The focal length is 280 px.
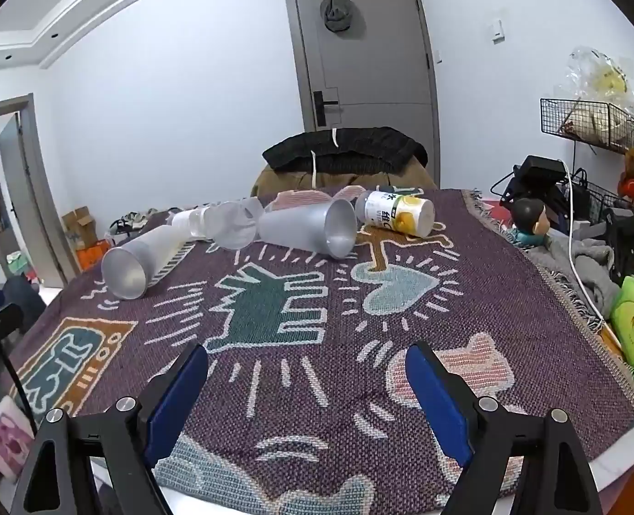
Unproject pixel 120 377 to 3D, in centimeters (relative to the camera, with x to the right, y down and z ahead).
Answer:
(-20.9, 12.6, 22.6)

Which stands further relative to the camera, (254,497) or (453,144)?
(453,144)

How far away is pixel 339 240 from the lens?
0.405 meters

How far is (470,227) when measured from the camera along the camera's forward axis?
0.455m

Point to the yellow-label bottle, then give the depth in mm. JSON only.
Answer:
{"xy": [394, 212], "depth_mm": 434}

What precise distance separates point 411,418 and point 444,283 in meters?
0.190

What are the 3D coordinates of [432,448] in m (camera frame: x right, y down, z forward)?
(0.081, 0.130, 0.149)

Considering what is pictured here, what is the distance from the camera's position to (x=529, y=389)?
167 millimetres

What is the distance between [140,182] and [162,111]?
594 mm

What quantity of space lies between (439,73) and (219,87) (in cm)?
142.3

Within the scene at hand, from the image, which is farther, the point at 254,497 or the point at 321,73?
the point at 321,73

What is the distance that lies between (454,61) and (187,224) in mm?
1553

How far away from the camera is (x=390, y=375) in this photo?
21.3cm

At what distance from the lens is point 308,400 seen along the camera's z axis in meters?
0.203

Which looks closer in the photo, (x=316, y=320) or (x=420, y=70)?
(x=316, y=320)

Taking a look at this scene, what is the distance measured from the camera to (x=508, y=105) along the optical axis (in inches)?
31.59

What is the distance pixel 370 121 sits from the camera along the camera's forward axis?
5.416 ft

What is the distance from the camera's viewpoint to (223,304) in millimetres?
335
